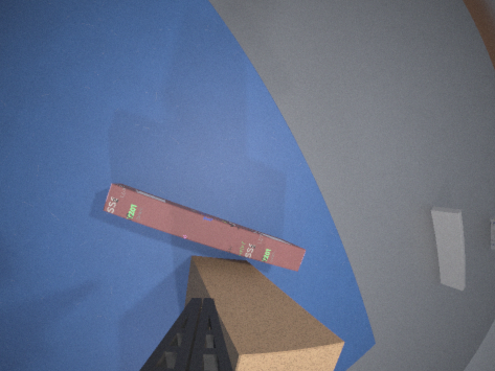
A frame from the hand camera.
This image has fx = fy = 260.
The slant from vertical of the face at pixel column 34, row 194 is 90 degrees.
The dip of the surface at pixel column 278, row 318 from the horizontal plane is 90 degrees.
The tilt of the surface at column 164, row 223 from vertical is 90 degrees.
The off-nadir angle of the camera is 19 degrees.
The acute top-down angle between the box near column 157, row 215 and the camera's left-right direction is 21 degrees.
